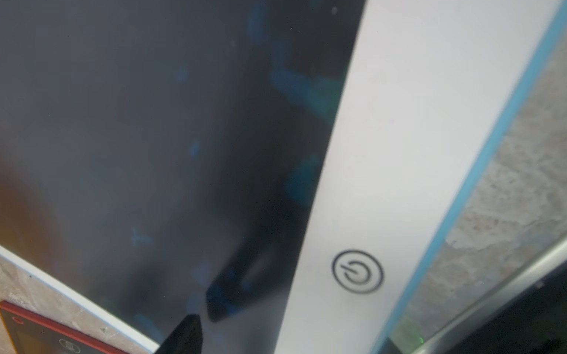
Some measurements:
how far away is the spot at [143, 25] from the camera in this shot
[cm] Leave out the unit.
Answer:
7.4
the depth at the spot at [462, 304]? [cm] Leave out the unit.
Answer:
15.0
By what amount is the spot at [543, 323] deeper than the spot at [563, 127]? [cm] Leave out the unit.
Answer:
2.6
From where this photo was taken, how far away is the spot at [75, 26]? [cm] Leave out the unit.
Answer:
8.2
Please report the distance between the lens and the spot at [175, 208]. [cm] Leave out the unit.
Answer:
9.5
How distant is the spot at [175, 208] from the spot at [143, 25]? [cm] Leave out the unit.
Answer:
5.7
